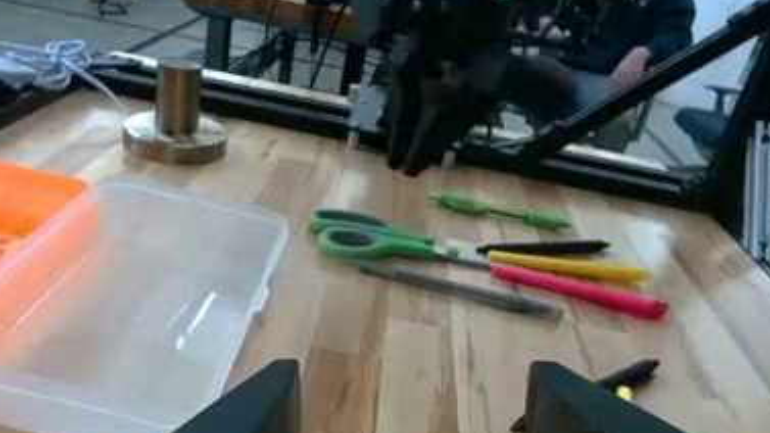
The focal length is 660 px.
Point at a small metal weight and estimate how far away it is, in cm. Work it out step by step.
Position in the image: (170, 133)
Opposite edges: (174, 60), (174, 162)
Size in the image = 162 − 60 = 102 px
Physical size ≈ 8.9 cm
Distance = focal length × physical size ÷ size in the image = 660 × 8.9 ÷ 102 = 57.6 cm
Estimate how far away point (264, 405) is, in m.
0.087
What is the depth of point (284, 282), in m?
0.451
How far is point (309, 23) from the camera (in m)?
1.703
